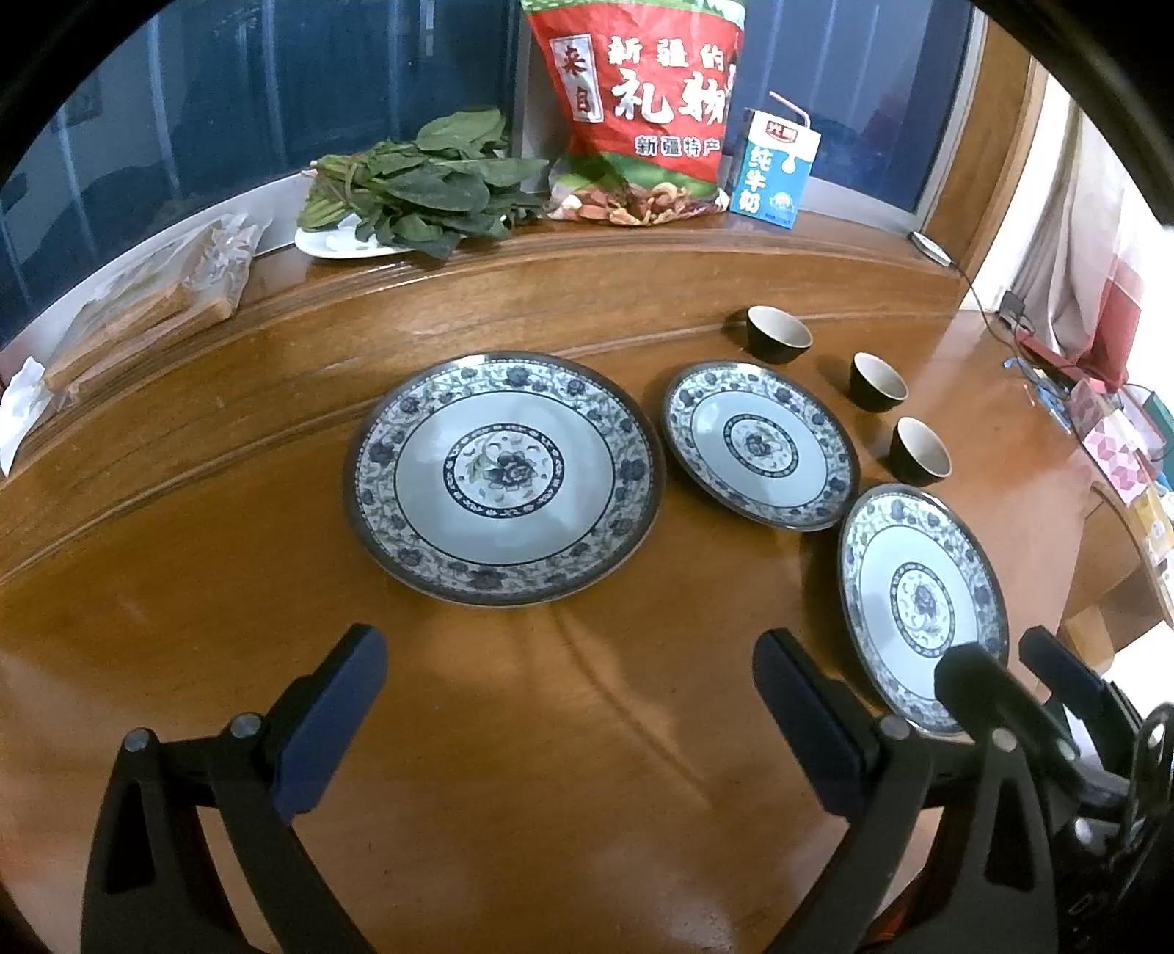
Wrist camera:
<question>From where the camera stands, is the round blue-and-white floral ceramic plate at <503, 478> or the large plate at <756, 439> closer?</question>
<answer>The round blue-and-white floral ceramic plate is nearer the lens.</answer>
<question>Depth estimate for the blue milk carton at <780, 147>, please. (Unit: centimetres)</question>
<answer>It's about 26.3 cm away.</answer>
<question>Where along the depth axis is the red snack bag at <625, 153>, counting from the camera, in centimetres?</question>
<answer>Roughly 21.7 cm.</answer>
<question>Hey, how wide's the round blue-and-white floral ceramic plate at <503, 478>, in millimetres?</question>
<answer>172 mm or so.</answer>
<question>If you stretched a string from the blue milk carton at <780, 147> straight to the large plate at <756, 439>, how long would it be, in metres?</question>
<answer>Around 0.267 m.</answer>
